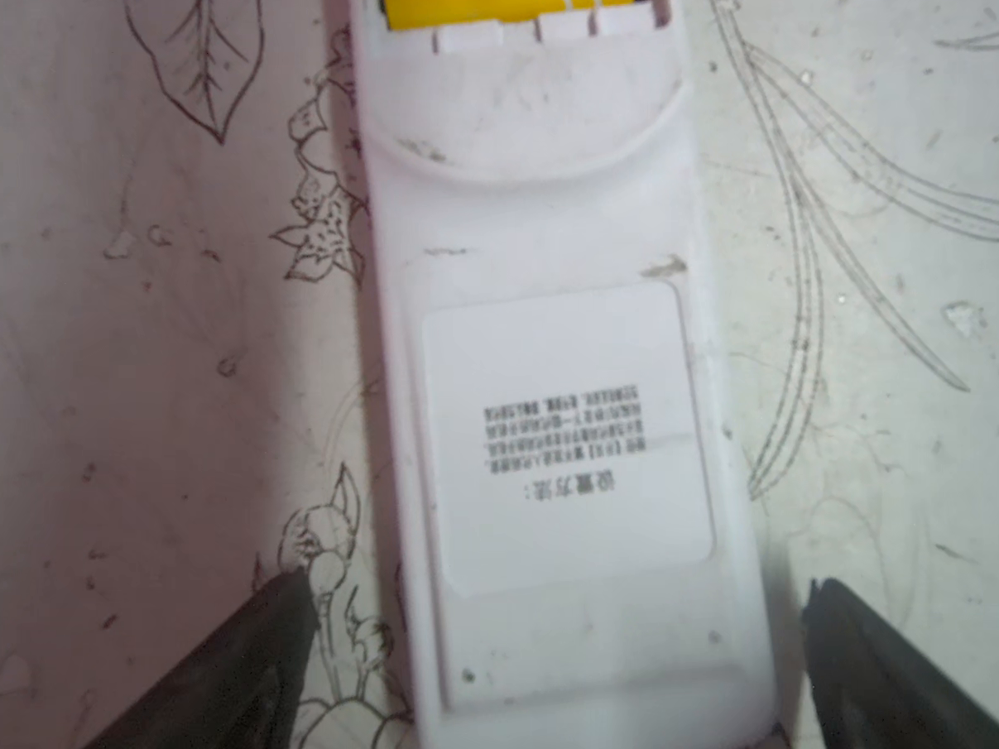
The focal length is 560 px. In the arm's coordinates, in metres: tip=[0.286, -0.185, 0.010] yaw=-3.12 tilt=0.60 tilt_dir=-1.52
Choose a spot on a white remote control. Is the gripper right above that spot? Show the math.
White remote control: at (549, 367)
Spot straight below the gripper: (550, 617)
Error right in the picture ~ 0.000 m
Error up in the picture ~ 0.038 m
Picture right, in the arm's axes = (cos(yaw), sin(yaw)) = (cos(-3.12), sin(-3.12)) = (-1.000, -0.022)
Picture up, in the arm's axes = (-sin(yaw), cos(yaw)) = (0.022, -1.000)
Move = error right * picture right + error up * picture up = 0.000 * (-1.000, -0.022) + 0.038 * (0.022, -1.000) = (0.001, -0.038) m
Target = tip + move = (0.286, -0.185) + (0.001, -0.038) = (0.287, -0.223) m
Length of the move = sqrt(0.001**2 + (-0.038)**2) = 0.038 m
Lined up (within 0.02 m)? 0.038 >= 0.02, so no
